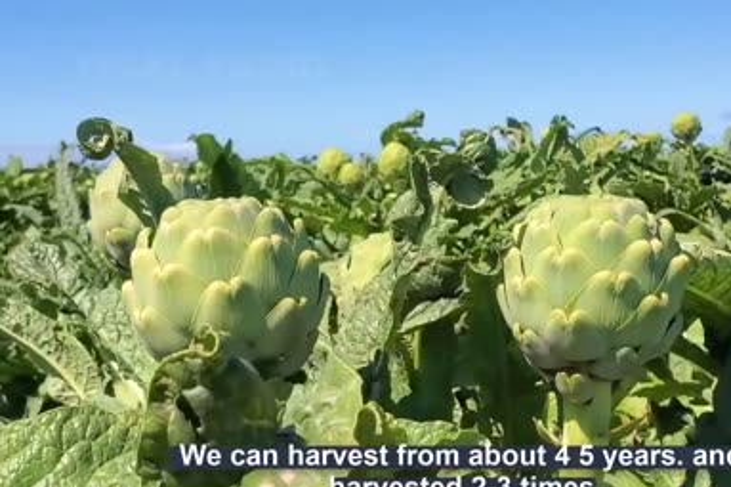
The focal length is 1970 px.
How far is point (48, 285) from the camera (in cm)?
141.3
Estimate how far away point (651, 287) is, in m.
1.092
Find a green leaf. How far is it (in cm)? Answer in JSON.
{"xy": [205, 415], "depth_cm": 98.7}
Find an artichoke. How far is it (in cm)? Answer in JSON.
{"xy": [228, 283], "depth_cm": 106.2}
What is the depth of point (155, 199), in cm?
133.0
